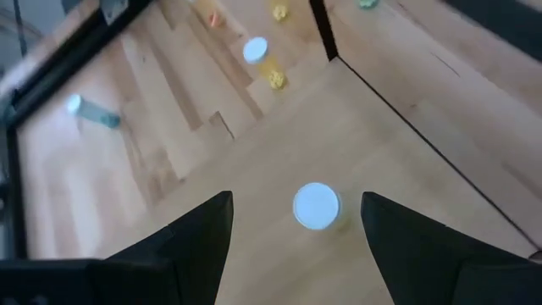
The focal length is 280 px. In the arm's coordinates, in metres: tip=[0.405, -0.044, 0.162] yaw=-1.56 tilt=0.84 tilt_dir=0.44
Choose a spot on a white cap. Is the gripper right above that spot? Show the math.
White cap: pixel (318, 206)
Where the gripper would land: (327, 219)
Offset right in the picture ≈ -0.005 m
Offset up in the picture ≈ 0.007 m
Picture right, in the arm's axes = (cos(yaw), sin(yaw)) = (cos(-1.56), sin(-1.56)) = (0.011, -1.000)
Picture up, in the arm's axes = (-sin(yaw), cos(yaw)) = (1.000, 0.011)
Move = offset right × picture right + offset up × picture up = -0.005 × (0.011, -1.000) + 0.007 × (1.000, 0.011) = (0.007, 0.005) m
Goal = tip + move = (0.405, -0.044) + (0.007, 0.005) = (0.412, -0.039) m
Length of the move = √(0.007² + 0.005²) = 0.009 m
Lined up (within 0.02 m)? 0.009 < 0.02, so yes
